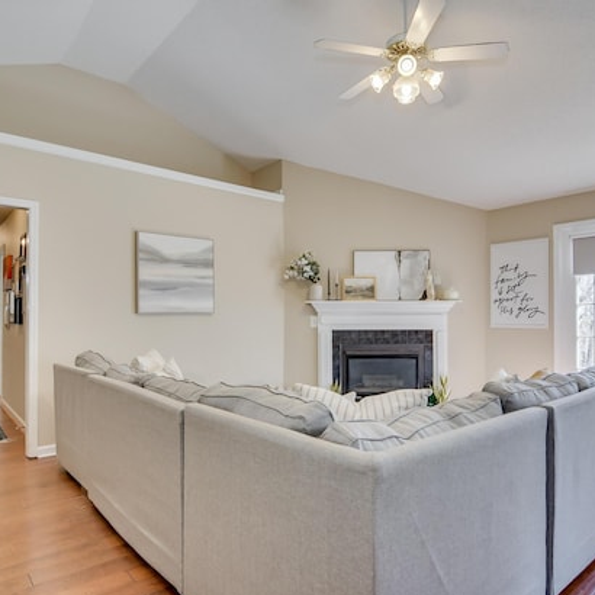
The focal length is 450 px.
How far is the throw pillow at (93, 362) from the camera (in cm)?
310.2
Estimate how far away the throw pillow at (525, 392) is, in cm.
181.0
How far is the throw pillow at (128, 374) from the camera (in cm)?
256.4
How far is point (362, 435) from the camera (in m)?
1.29
